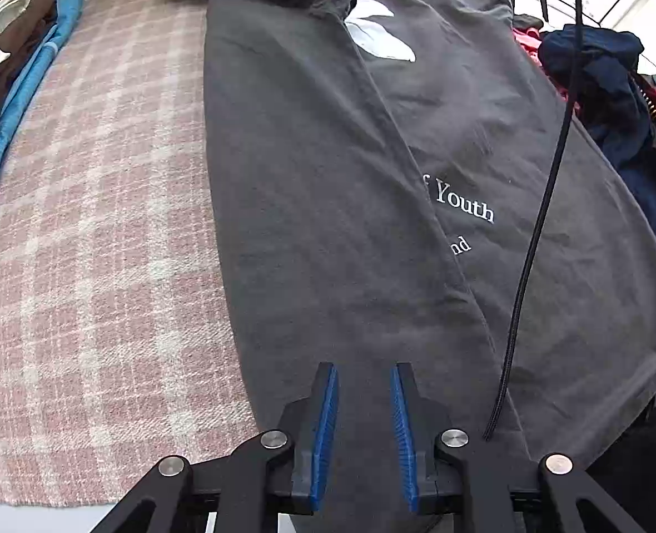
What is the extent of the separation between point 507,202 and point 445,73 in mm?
138

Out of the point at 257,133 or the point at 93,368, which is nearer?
the point at 93,368

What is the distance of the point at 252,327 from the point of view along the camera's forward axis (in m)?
0.164

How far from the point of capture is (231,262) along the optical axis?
0.574 feet

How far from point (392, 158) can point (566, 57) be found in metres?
0.287

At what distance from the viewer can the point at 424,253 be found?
0.188m

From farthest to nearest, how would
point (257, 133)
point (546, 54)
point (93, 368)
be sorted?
point (546, 54), point (257, 133), point (93, 368)

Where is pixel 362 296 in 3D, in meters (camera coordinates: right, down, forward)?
(0.018, 0.016, 0.176)

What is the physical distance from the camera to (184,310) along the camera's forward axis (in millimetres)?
167

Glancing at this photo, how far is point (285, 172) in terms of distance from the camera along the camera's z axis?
196 millimetres

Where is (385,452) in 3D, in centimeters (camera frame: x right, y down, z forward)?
(2.6, 9.1, 14.9)

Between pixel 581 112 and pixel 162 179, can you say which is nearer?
pixel 162 179

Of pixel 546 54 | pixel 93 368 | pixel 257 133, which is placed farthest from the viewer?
pixel 546 54

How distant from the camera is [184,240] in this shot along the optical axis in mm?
181

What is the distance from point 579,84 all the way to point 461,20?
0.517ft

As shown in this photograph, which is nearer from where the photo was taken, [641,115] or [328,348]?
[328,348]

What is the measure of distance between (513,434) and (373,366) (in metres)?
0.093

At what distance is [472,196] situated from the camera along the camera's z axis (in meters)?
0.212

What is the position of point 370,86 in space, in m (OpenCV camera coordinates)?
(0.028, -0.134, 0.228)

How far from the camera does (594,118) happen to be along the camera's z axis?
0.923 feet

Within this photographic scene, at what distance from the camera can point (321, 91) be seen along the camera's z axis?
0.221 metres

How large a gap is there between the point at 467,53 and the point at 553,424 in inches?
13.64

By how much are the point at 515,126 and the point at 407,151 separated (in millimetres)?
127
